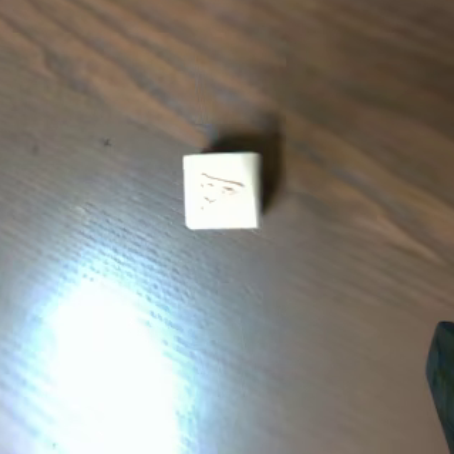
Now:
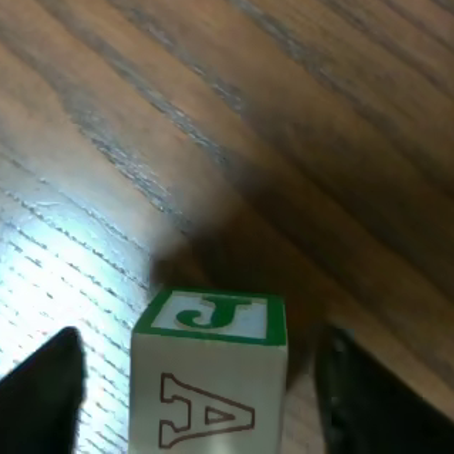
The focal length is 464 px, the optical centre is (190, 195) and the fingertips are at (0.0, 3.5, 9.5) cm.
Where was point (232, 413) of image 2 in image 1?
[233, 187]
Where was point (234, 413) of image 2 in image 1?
[234, 187]
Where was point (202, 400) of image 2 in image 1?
[219, 183]
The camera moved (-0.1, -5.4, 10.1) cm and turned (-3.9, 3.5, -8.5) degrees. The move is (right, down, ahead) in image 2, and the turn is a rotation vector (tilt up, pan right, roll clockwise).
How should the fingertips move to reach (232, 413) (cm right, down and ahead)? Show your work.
Same point in image 1: (233, 187)
Lens distortion: small
Without the rotation = (233, 187) rotated by (3.9, -3.5, 8.5) degrees = (208, 160)
Disparity in y = 160 - 413 = -253 px
Pixels from centre = 160 - 195 = -35 px
Depth = (focal length × move down - pixels from centre × move ahead) / disparity = (464 × (-5.4) - (-35) × 10.1) / (-253) = (-2505.6 - (-353.5)) / (-253) = -2152.1 / (-253) = 8.5 cm
Right of the camera = (x - centre x) × depth / focal length = (232 - 190) × 8.5 / 464 = 0.8 cm
Down from the camera = (y - centre y) × depth / focal length = (413 - 195) × 8.5 / 464 = 4.0 cm
Offset = (right, down, depth) - fingertips = (0.8, 4.0, 8.5) - (0.0, 3.5, 9.5) = (0.8, 0.5, -1.0) cm
Would closing now pinch that exact spot? yes
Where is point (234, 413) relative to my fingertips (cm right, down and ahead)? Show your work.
Same point in image 1: (234, 187)
Lens distortion: small
Without the rotation = (234, 187) rotated by (3.9, -3.5, 8.5) degrees = (209, 160)
Disparity in y = 160 - 413 = -253 px
Pixels from centre = 160 - 195 = -35 px
Depth = (focal length × move down - pixels from centre × move ahead) / disparity = (464 × (-5.4) - (-35) × 10.1) / (-253) = (-2505.6 - (-353.5)) / (-253) = -2152.1 / (-253) = 8.5 cm
Right of the camera = (x - centre x) × depth / focal length = (234 - 190) × 8.5 / 464 = 0.8 cm
Down from the camera = (y - centre y) × depth / focal length = (413 - 195) × 8.5 / 464 = 4.0 cm
Offset = (right, down, depth) - fingertips = (0.8, 4.0, 8.5) - (0.0, 3.5, 9.5) = (0.8, 0.5, -1.0) cm
Would closing now pinch that exact spot? yes
